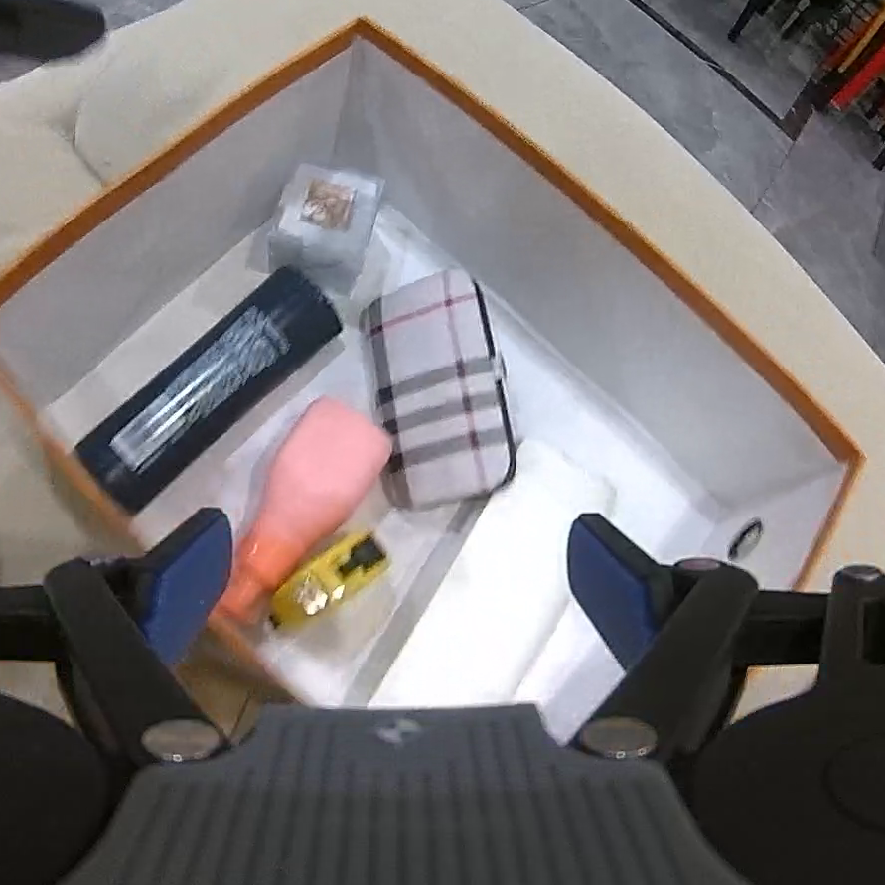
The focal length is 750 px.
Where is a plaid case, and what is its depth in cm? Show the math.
Location: (440, 389)
Edge pixels: (418, 281), (456, 504)
Apparent size = √((456 − 418)² + (504 − 281)²) = 226 px
Physical size ≈ 10.3 cm
Distance from the camera = focal length × physical size ÷ apparent size = 750 × 10.3 ÷ 226 = 34.2 cm
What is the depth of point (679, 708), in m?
0.060
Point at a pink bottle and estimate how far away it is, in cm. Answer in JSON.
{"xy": [316, 485], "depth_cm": 29.3}
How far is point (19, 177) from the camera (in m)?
0.392
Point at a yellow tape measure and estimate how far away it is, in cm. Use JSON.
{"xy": [331, 579], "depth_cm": 27.1}
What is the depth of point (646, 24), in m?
1.653
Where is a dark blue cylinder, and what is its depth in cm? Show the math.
Location: (217, 389)
Edge pixels: (180, 353), (239, 421)
Apparent size = √((239 − 180)² + (421 − 353)²) = 90 px
Physical size ≈ 3.9 cm
Distance from the camera = focal length × physical size ÷ apparent size = 750 × 3.9 ÷ 90 = 32.5 cm
